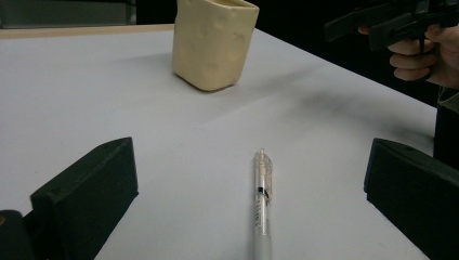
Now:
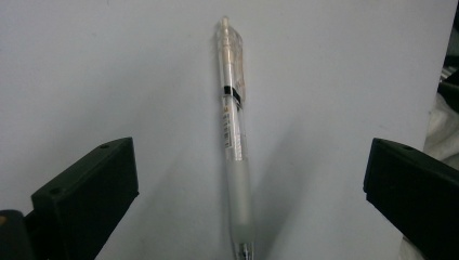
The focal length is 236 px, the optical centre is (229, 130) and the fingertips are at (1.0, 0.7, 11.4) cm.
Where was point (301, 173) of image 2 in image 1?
out of view
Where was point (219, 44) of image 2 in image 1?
[256, 163]
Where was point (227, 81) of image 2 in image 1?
[261, 185]
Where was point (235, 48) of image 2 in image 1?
[267, 167]
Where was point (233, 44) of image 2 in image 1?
[266, 164]
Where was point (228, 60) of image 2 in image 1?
[262, 172]
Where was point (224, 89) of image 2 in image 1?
[258, 189]
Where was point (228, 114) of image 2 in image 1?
[260, 204]
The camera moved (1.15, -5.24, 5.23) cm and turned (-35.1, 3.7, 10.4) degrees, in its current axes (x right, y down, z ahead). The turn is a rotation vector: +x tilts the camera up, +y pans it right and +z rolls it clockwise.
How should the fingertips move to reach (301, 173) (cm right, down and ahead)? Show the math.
Same point in image 1: out of view, so can't triangulate
Depth ≈ 13.7 cm
Right of the camera = (x - centre x) · depth / focal length = (301 - 229) · 13.7 / 236 = 4.2 cm
Down from the camera = (y - centre y) · depth / focal length = (173 - 130) · 13.7 / 236 = 2.5 cm
Offset = (right, down, depth) - fingertips = (4.2, 2.5, 13.7) - (1.0, 0.7, 11.4) = (3.2, 1.8, 2.3) cm
Would the fingertips close on that exact spot? no
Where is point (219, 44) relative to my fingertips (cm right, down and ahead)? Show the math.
Same point in image 1: (256, 163)
Lens distortion: small
Corrected for the turn = (256, 163) rotated by (35.1, -3.7, -10.4) degrees = (234, 5)
Shift in y = 5 - 44 = -39 px
Pixels from centre = 5 - 130 = -125 px
Depth = (focal length · move down - pixels from centre · move ahead) / shift = (236 · (-5.24) - (-125) · 5.23) / (-39) = (-1236.64 - (-653.75)) / (-39) = -582.89 / (-39) = 14.9 cm
Right of the camera = (x - centre x) · depth / focal length = (219 - 229) · 14.9 / 236 = -0.6 cm
Down from the camera = (y - centre y) · depth / focal length = (44 - 130) · 14.9 / 236 = -5.4 cm
Offset = (right, down, depth) - fingertips = (-0.6, -5.4, 14.9) - (1.0, 0.7, 11.4) = (-1.6, -6.1, 3.5) cm
Would the fingertips close on that exact spot? no
